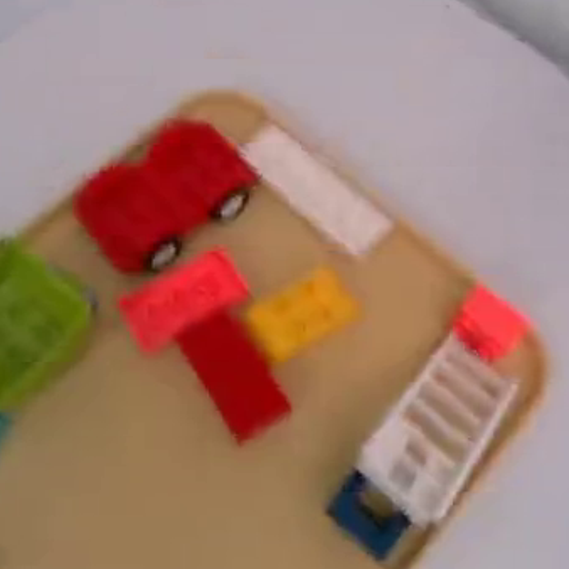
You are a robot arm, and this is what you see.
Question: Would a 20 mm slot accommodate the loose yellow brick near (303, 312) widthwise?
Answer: nope

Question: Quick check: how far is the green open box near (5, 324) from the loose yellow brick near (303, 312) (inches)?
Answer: 6.1

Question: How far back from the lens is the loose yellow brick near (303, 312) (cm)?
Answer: 34.6

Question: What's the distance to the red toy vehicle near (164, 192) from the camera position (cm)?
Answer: 36.9

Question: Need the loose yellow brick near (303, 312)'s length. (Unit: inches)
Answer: 2.1

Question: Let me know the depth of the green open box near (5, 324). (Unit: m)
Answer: 0.339

